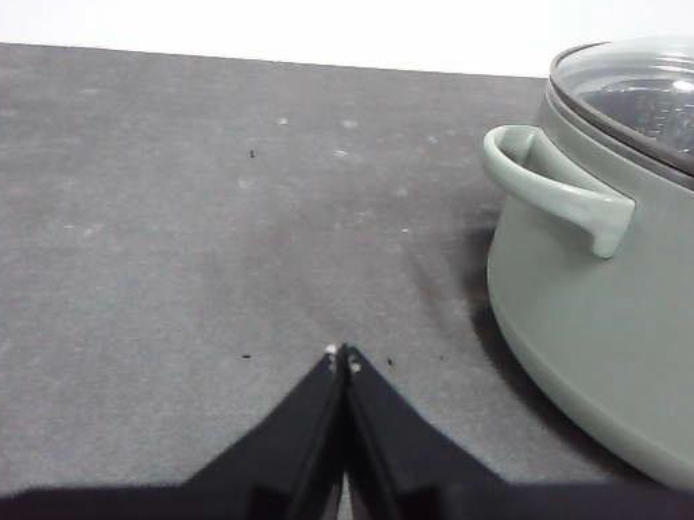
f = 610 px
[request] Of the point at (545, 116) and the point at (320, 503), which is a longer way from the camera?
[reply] the point at (545, 116)
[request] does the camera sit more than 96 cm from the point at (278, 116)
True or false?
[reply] false
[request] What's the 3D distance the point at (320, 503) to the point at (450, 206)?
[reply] 37.8 cm
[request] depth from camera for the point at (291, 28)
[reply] 71.7 cm
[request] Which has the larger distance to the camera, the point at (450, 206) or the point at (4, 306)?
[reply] the point at (450, 206)
